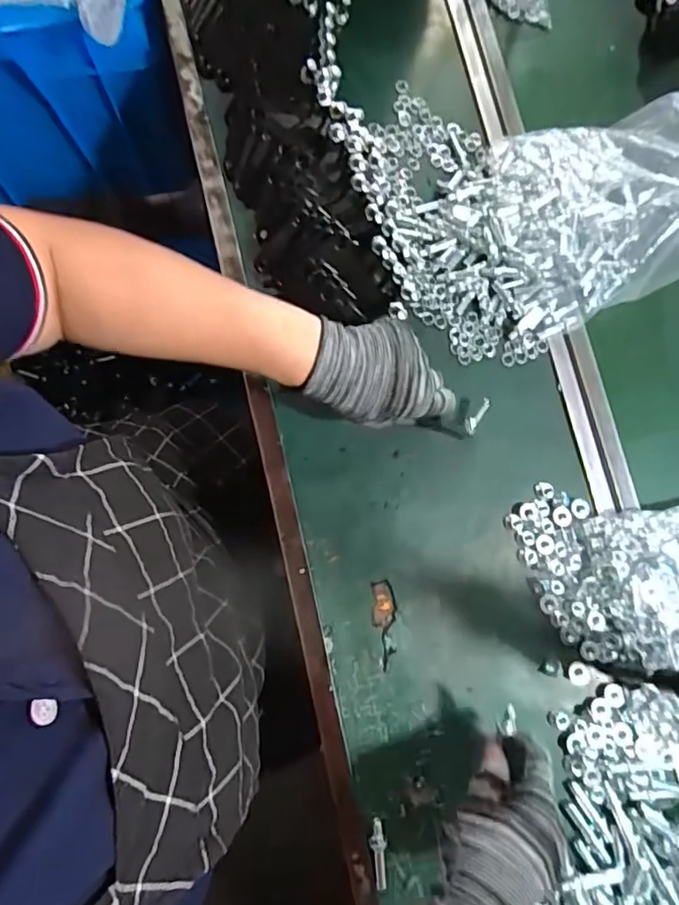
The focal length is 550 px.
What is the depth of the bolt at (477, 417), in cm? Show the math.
Edge pixels: (488, 398), (467, 433)
Physical span ≈ 3.6 cm
Span in the image = √((488 - 467)² + (433 - 398)²) = 41 px
Depth = focal length × physical span / span in the image = 550 × 3.6 / 41 = 48.3 cm
